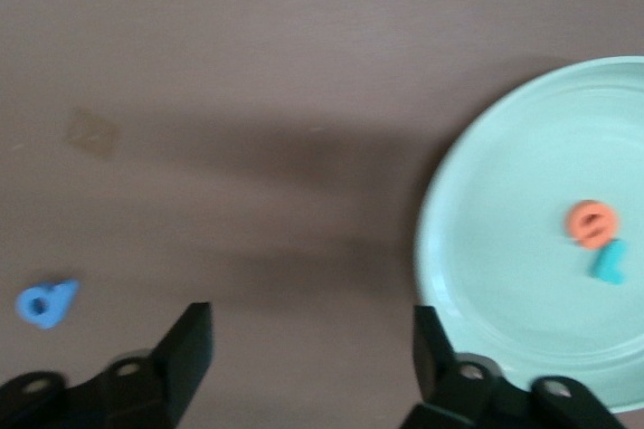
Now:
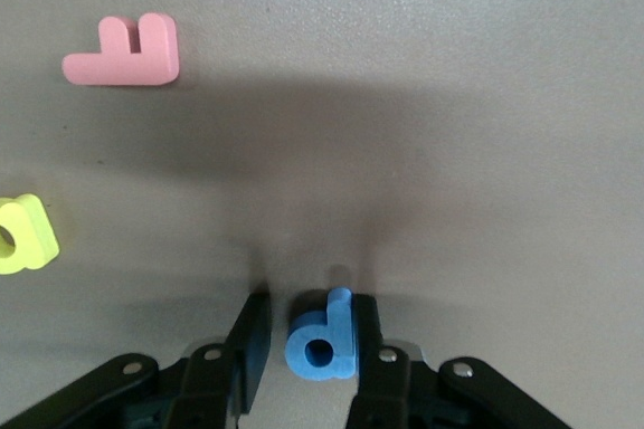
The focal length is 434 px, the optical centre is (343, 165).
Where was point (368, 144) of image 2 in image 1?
[43, 243]
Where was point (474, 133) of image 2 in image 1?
[98, 239]
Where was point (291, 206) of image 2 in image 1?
[6, 273]
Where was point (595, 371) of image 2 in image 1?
hidden
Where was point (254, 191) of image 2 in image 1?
out of view
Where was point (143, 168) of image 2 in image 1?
out of view
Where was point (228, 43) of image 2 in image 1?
out of view
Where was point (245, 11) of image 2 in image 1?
out of view
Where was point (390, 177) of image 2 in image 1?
[57, 260]
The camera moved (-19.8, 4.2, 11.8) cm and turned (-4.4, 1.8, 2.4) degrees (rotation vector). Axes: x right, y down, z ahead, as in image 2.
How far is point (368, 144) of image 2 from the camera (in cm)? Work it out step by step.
Same point in image 1: (43, 243)
Lens distortion: small
Without the rotation = (43, 243) rotated by (4.4, -1.8, -2.4) degrees = (29, 223)
Parallax in x = 29 - 368 = -339 px
Pixels from centre = 29 - 343 = -314 px
Depth = (focal length · move right - pixels from centre · move ahead) / parallax = (434 · (-19.8) - (-314) · 11.8) / (-339) = (-8593.2 - (-3705.2)) / (-339) = -4888 / (-339) = 14.4 cm
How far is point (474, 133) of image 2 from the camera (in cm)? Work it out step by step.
Same point in image 1: (98, 239)
Lens distortion: small
Without the rotation = (98, 239) rotated by (4.4, -1.8, -2.4) degrees = (85, 217)
Parallax in x = 85 - 474 = -389 px
Pixels from centre = 85 - 343 = -258 px
Depth = (focal length · move right - pixels from centre · move ahead) / parallax = (434 · (-19.8) - (-258) · 11.8) / (-389) = (-8593.2 - (-3044.4)) / (-389) = -5548.8 / (-389) = 14.3 cm
